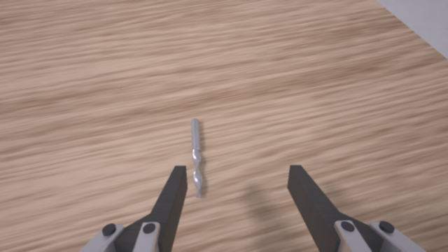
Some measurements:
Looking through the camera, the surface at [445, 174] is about 7.4 inches away.
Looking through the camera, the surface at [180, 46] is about 11.5 inches away.
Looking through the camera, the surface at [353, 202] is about 7.0 inches away.
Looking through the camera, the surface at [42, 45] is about 11.8 inches away.
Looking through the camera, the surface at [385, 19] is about 12.5 inches away.
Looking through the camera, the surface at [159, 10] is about 13.5 inches away.
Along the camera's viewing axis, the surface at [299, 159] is 7.8 inches out.
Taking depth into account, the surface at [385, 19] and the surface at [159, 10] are 14.9 inches apart.
